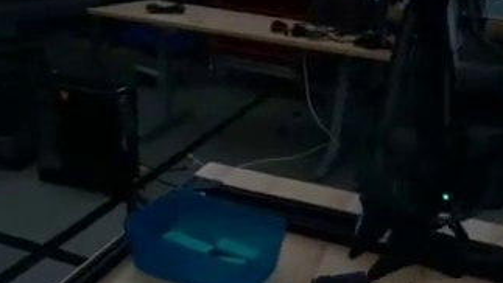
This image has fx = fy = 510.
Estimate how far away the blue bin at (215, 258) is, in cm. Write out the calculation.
Physical span ≈ 19.9 cm
Opposite edges: (126, 219), (275, 266)
Span in pixels = √((275 − 126)² + (266 − 219)²) = 156 px
Depth = focal length × physical span ÷ span in pixels = 510 × 19.9 ÷ 156 = 65.1 cm
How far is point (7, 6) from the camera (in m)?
3.12
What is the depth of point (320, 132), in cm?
358.4
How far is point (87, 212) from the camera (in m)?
2.39
